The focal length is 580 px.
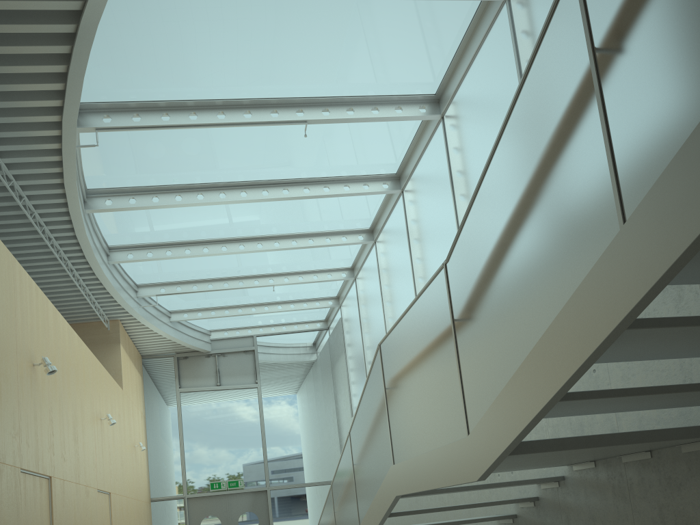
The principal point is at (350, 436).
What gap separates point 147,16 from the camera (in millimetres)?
5181

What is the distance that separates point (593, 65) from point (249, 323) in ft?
43.4

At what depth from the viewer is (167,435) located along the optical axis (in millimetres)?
14128

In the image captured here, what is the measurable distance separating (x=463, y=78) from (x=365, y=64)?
3.62 ft

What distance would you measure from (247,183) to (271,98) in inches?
69.0

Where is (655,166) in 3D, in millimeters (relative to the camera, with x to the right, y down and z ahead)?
(896, -790, 1700)

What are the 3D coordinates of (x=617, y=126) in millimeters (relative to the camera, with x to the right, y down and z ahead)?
(849, -982, 1843)

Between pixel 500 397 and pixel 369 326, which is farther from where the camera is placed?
pixel 369 326

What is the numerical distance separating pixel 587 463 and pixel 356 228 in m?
6.98

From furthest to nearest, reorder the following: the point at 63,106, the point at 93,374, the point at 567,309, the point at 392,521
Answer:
1. the point at 392,521
2. the point at 93,374
3. the point at 63,106
4. the point at 567,309

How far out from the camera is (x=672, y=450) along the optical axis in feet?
12.4

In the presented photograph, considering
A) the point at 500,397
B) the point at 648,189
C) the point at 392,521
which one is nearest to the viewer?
the point at 648,189

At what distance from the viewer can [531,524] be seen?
566 cm

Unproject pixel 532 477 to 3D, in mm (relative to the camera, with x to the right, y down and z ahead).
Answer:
(1748, 395, 5574)

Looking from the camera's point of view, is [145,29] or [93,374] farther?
[93,374]

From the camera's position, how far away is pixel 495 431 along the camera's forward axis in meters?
2.80

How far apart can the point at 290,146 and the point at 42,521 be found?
541 cm

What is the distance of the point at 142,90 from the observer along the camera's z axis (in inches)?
238

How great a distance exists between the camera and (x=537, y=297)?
93.6 inches

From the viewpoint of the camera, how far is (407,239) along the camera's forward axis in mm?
8671

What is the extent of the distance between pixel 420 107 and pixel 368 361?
16.7 feet

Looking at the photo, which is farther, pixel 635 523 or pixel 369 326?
pixel 369 326

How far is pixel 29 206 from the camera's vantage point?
6.95m
